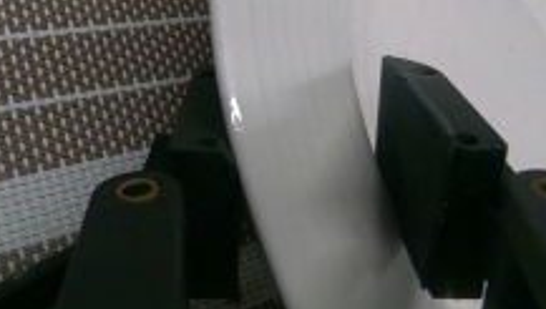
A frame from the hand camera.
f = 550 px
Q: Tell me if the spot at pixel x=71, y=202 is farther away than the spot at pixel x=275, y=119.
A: Yes
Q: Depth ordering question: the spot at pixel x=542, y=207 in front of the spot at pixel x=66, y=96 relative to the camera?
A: Yes
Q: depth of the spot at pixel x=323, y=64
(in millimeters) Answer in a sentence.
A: The distance from the camera to the spot at pixel x=323, y=64 comes out to 81 mm.
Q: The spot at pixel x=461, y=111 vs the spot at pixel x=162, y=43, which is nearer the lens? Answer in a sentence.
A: Comparing the spot at pixel x=461, y=111 with the spot at pixel x=162, y=43, the nearer to the camera is the spot at pixel x=461, y=111.
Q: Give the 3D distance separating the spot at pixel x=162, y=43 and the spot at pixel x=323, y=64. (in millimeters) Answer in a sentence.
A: The distance separating the spot at pixel x=162, y=43 and the spot at pixel x=323, y=64 is roughly 42 mm.
